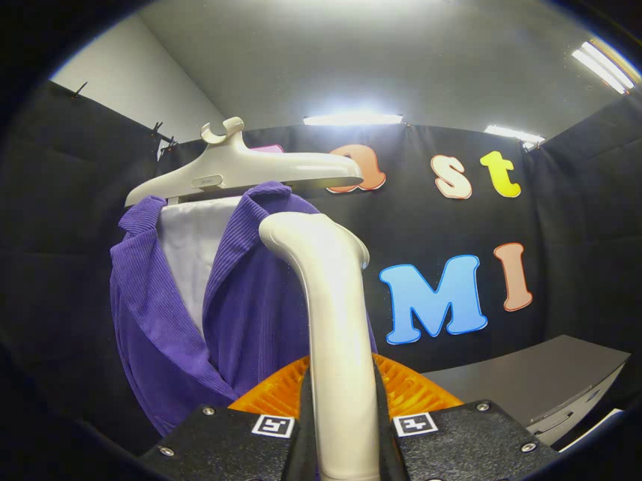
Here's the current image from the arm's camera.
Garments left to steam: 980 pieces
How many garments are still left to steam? 980 pieces
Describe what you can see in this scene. A purple ribbed garment hangs on a pale hanger, with a long white curved object held upright in front of the camera by a gripper. Black curtains cover the walls behind, with colourful cut-out letters on them. There are bright lights on the ceiling and a grey piece of furniture at the lower right.
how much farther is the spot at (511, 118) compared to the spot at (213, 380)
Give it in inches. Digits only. 77.1
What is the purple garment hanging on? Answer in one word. Hanger
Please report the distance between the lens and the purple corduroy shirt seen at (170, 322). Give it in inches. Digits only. 8.4
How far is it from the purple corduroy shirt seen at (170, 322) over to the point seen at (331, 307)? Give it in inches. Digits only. 8.0
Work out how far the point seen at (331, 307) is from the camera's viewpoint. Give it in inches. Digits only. 4.7
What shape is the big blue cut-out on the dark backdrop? The letter M
